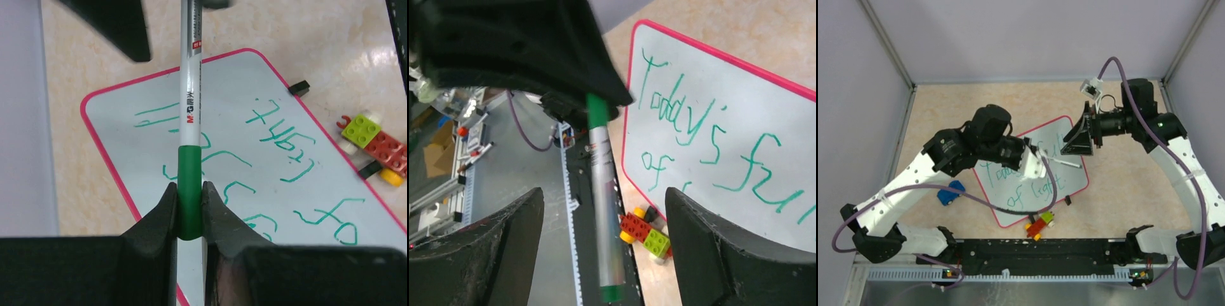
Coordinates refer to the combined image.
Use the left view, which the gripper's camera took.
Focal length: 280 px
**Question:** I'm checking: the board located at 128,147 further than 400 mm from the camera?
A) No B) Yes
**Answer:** A

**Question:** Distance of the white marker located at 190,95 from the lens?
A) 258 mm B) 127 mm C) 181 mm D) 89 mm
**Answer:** B

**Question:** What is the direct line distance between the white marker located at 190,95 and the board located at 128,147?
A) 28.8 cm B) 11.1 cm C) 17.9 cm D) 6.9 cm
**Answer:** C

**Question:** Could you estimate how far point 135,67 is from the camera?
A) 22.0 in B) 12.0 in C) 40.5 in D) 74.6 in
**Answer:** A

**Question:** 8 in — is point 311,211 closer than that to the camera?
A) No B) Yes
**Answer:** A

